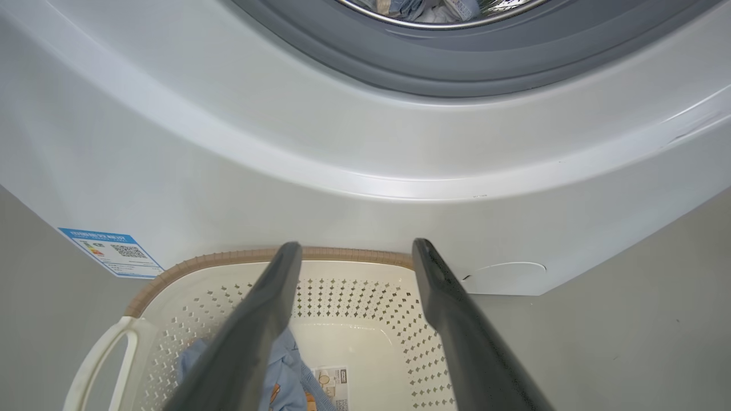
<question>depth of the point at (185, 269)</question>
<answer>24.5 cm.</answer>
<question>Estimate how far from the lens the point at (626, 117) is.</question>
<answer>18.3 cm.</answer>
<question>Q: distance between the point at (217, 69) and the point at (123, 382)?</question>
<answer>23.4 cm.</answer>
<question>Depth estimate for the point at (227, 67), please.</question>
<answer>15.2 cm.</answer>
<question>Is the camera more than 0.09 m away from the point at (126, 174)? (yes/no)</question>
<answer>Yes.</answer>
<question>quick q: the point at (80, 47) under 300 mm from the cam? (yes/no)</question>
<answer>Yes.</answer>
